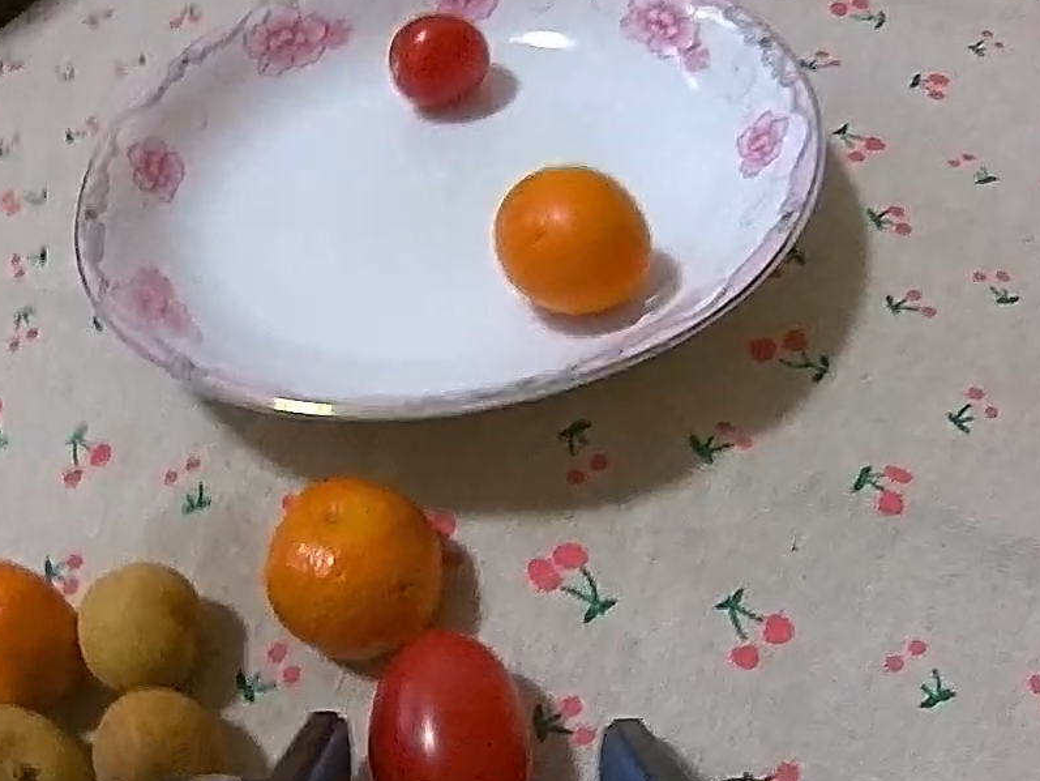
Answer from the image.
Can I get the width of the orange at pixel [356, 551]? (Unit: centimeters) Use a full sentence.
Side to side, the width of the orange at pixel [356, 551] is about 3.3 centimetres.
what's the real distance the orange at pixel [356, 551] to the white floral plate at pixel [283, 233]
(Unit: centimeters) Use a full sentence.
As the crow flies, the orange at pixel [356, 551] to the white floral plate at pixel [283, 233] is 11.3 centimetres.
